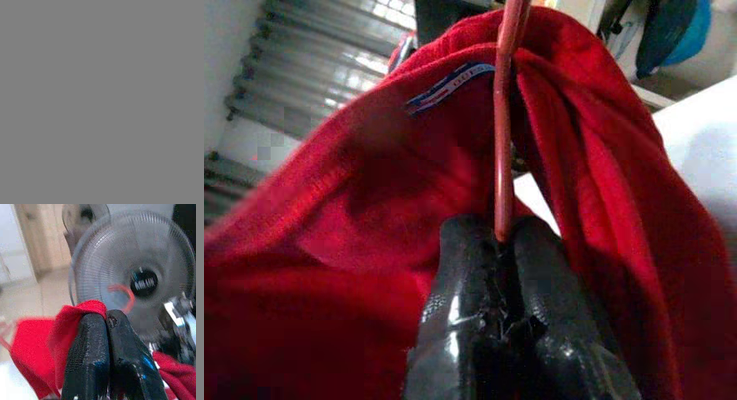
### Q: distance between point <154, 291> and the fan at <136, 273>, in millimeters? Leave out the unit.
90

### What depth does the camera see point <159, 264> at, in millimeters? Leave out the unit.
544

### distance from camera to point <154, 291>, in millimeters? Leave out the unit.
573

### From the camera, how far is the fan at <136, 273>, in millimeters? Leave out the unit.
550

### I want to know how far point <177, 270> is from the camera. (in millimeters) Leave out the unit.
545

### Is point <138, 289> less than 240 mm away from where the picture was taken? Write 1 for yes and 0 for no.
0

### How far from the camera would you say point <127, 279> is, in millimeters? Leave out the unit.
552

